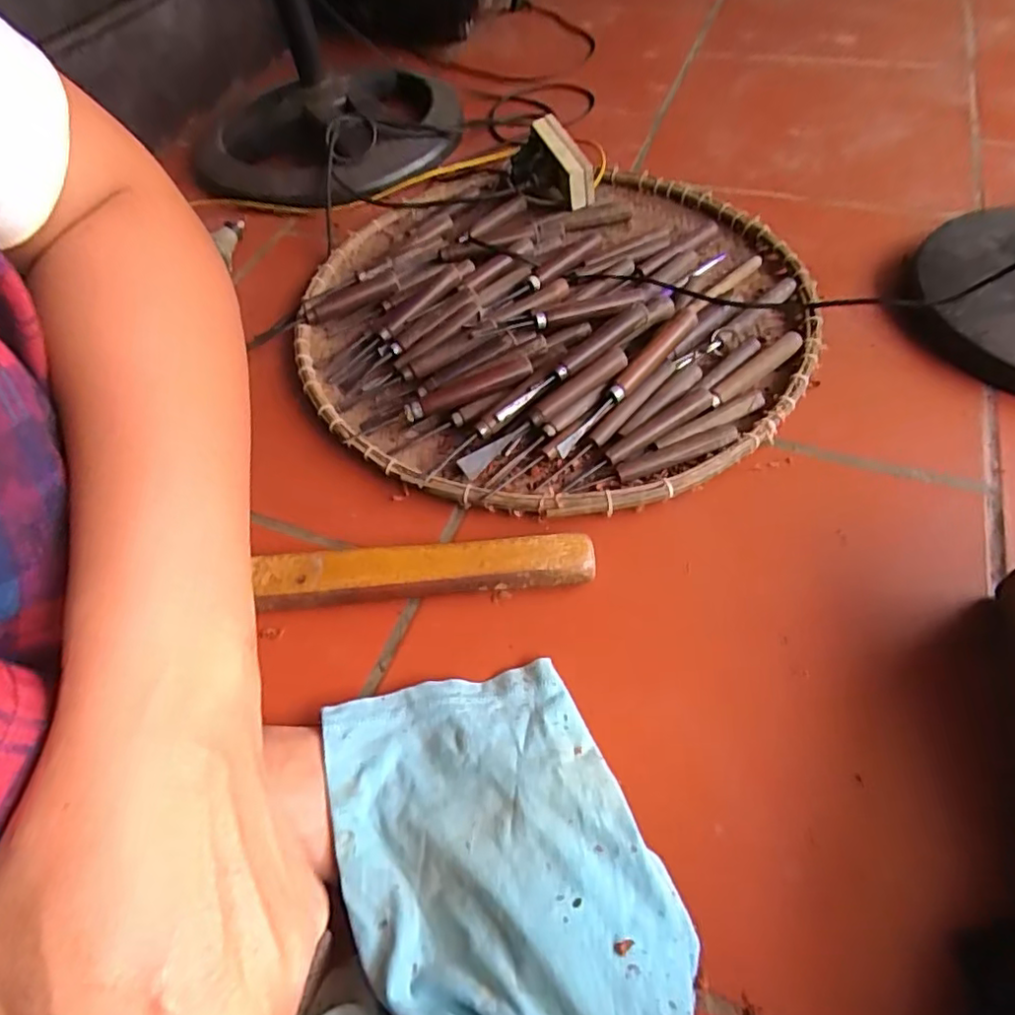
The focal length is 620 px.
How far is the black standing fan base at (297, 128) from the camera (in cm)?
89.3
